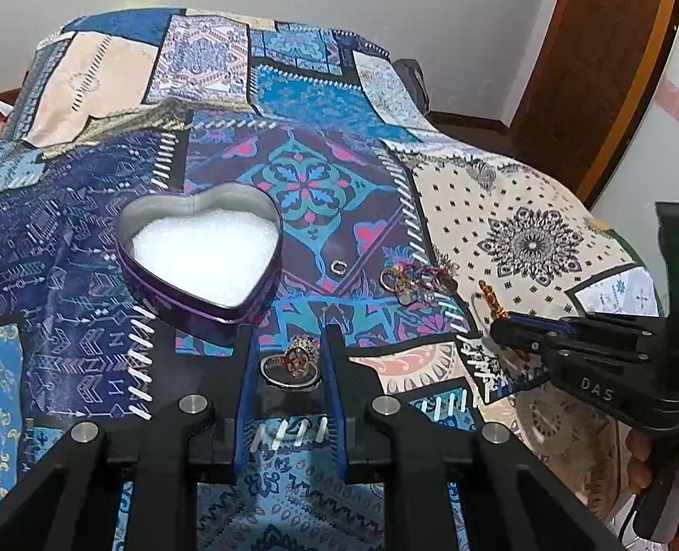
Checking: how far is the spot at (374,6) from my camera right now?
1249 mm.
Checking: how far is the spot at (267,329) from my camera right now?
196 mm.
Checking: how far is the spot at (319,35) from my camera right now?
665 mm.
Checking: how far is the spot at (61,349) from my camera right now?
153 mm.
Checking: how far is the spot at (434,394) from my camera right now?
198 mm.
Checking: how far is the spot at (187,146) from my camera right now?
270 mm.
